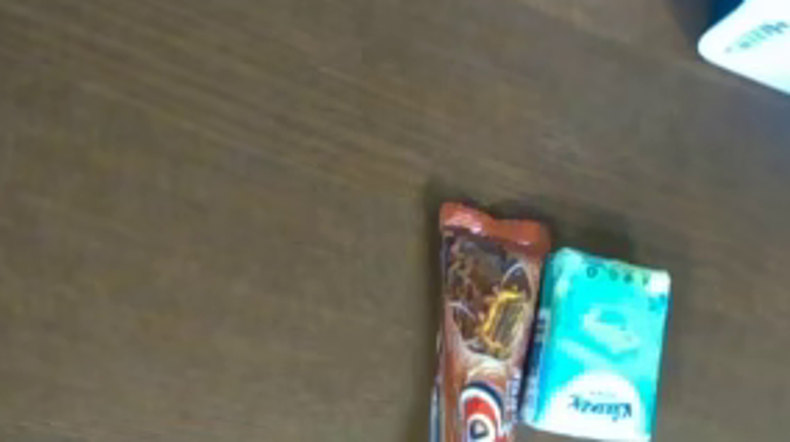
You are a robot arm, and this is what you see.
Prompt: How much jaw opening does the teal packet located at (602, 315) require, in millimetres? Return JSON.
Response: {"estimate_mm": 51}

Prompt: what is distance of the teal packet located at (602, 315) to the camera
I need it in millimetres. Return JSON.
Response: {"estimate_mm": 378}

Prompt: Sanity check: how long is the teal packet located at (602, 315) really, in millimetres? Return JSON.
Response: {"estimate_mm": 73}

